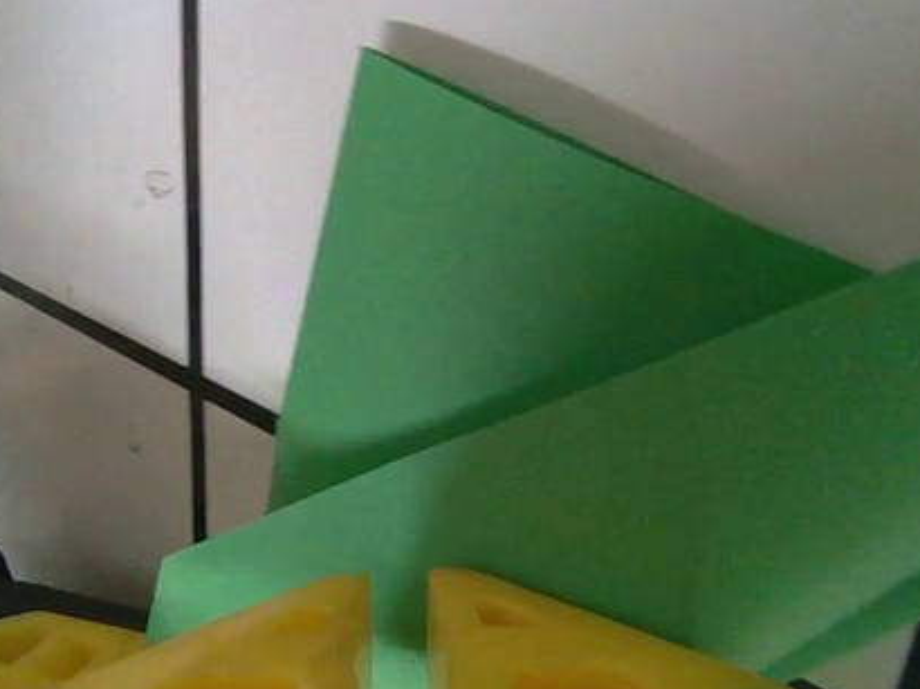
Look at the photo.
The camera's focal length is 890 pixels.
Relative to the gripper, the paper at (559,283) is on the right.
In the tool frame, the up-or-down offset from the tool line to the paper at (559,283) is 3 centimeters up.
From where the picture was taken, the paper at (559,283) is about 9 centimeters away.
